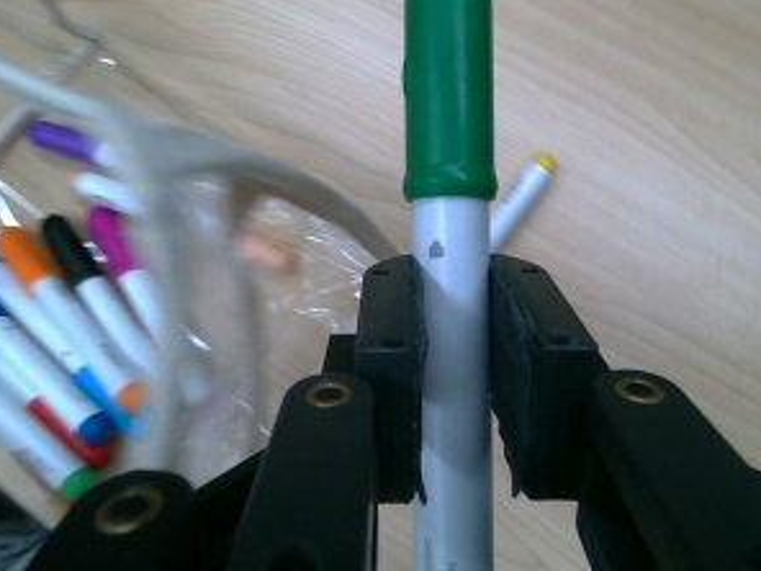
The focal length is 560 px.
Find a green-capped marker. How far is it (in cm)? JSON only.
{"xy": [448, 21], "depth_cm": 10.9}
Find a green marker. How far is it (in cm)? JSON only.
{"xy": [47, 461], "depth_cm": 26.7}
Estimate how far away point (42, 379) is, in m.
0.28
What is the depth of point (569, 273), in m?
0.29
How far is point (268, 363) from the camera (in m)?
0.29
